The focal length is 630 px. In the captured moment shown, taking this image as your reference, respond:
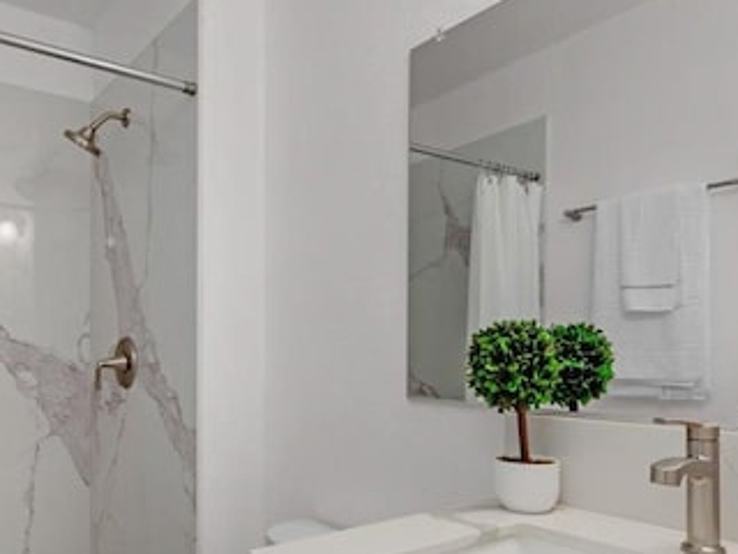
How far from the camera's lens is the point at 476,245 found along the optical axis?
1.23 m

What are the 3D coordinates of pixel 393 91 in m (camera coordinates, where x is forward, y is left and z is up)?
(1.41, -0.04, 0.39)

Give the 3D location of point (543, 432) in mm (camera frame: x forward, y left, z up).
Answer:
(1077, -272, -257)

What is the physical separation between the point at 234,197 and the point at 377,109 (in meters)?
0.47

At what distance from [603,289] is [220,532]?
1.10 m

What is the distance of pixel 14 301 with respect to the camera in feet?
6.85

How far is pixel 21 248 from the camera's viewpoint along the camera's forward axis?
6.97 feet

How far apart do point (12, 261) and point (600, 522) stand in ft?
6.59

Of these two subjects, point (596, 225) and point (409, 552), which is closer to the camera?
point (409, 552)

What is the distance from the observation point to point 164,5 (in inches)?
74.4

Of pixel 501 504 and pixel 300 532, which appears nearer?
pixel 501 504

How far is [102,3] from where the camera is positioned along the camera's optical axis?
7.34ft

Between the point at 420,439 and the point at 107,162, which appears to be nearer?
the point at 420,439

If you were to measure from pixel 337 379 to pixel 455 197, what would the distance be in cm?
50

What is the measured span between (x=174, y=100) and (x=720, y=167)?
53.3 inches

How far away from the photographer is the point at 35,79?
2.23 metres

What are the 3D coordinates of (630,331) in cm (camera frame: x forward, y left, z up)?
(102, -38, -9)

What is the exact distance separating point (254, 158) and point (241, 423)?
0.73 meters

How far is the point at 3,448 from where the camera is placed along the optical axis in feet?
6.58

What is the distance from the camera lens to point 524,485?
98 centimetres

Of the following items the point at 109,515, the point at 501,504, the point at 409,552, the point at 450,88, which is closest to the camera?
the point at 409,552

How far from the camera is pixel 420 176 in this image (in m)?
1.34

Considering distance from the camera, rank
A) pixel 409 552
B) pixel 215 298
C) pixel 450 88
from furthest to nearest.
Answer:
1. pixel 215 298
2. pixel 450 88
3. pixel 409 552
